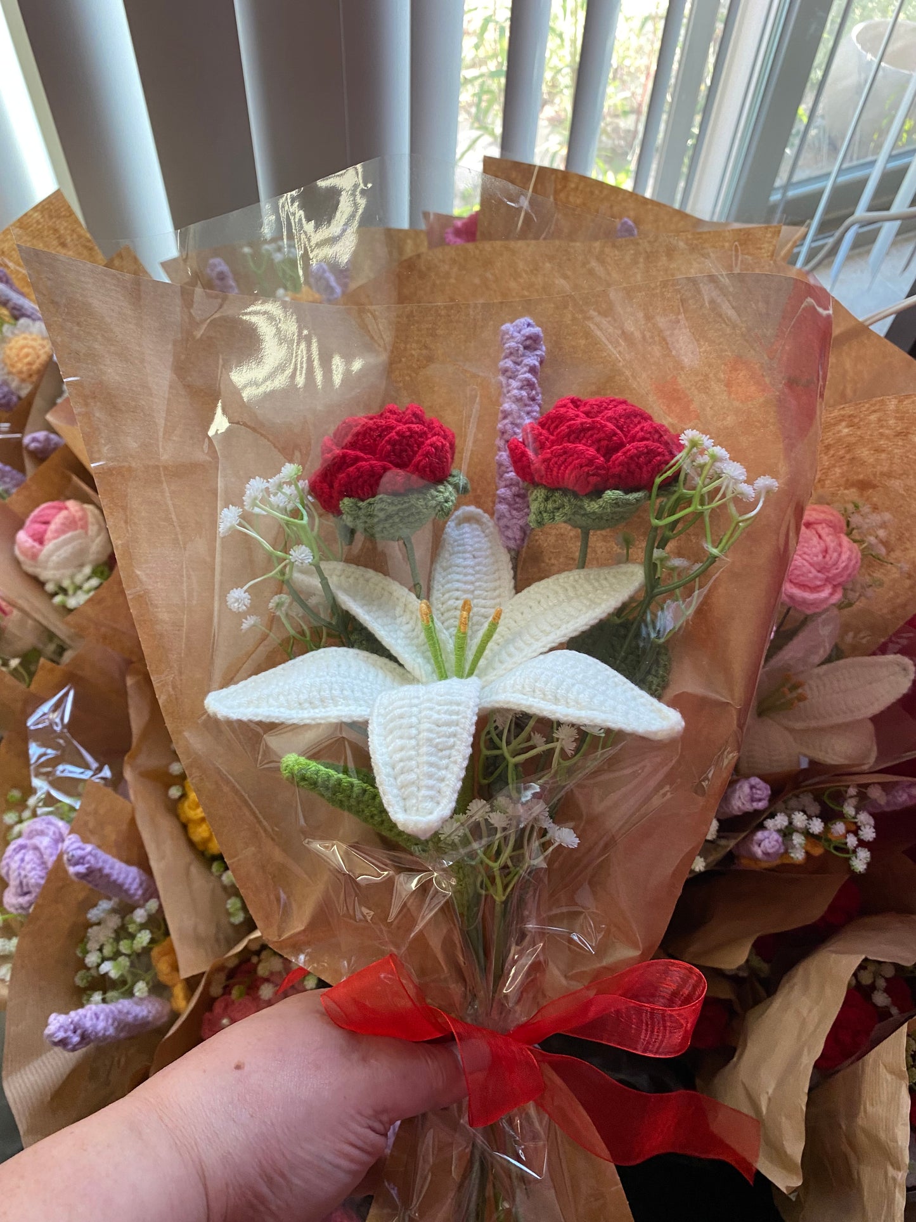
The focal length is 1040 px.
How long is the lavender crochet flower spike located at x=513, y=420, as best you can tell? Answer: 8.7 cm
I'm wondering whether the brown paper cone wrap located at x=459, y=385 is less wide than 40 cm. Yes or no? Answer: yes
